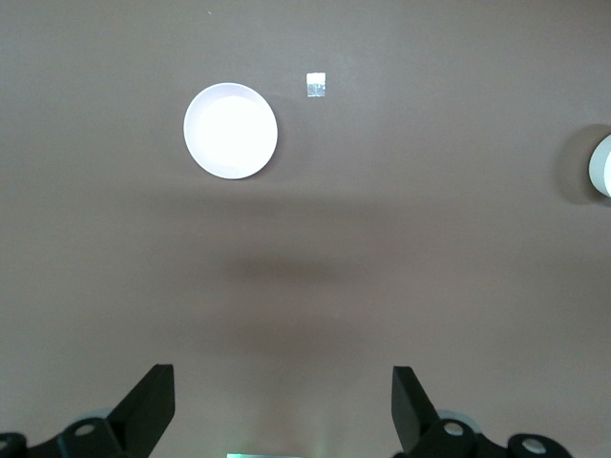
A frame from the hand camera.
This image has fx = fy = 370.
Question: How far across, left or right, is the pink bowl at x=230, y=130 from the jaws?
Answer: 0.099m to the left.

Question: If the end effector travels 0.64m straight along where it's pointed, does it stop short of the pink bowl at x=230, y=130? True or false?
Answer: False.

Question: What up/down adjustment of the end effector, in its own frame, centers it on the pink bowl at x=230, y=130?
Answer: 0.174m up.

